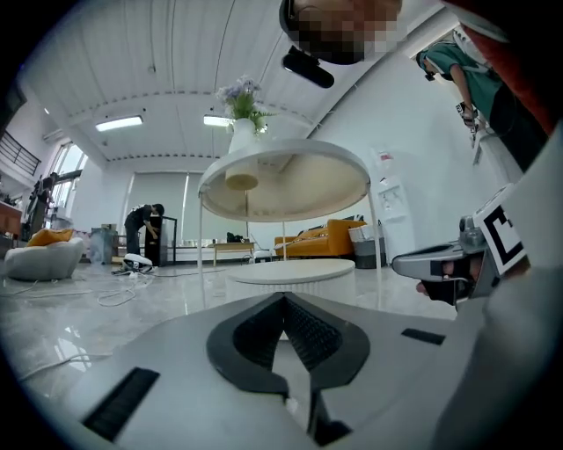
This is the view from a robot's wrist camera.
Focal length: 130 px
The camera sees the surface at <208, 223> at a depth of 3.19 meters.
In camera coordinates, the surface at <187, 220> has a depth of 2.98 meters.
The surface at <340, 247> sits 1.40 meters from the camera.
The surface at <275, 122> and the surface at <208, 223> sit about 2.89 meters from each other.
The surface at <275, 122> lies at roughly 2.44 meters from the camera.
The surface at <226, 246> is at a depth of 2.54 meters.
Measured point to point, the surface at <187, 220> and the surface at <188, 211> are 0.23 meters apart.
